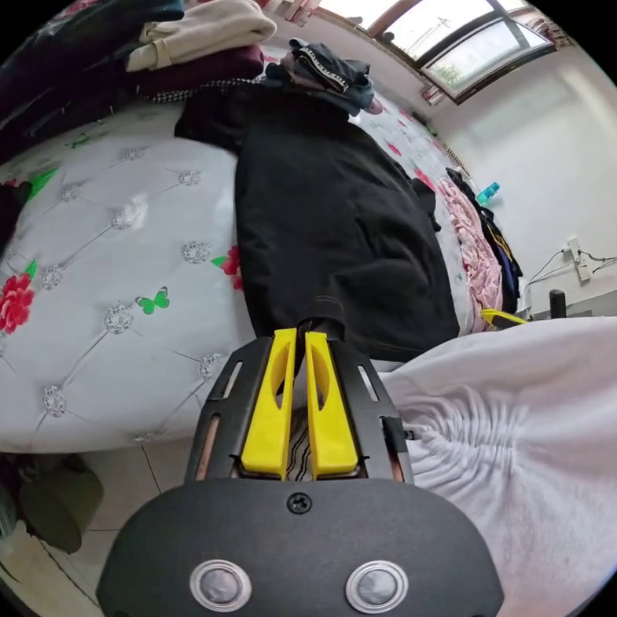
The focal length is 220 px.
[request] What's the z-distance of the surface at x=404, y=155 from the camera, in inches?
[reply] Around 28.6 in
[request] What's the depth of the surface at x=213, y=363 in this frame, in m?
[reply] Around 0.207 m
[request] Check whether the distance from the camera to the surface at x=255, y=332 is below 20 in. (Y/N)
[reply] Y
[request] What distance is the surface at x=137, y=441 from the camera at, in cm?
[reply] Around 15.4 cm
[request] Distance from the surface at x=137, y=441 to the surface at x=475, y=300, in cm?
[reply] Around 83.0 cm
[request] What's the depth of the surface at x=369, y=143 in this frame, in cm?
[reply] Around 44.8 cm
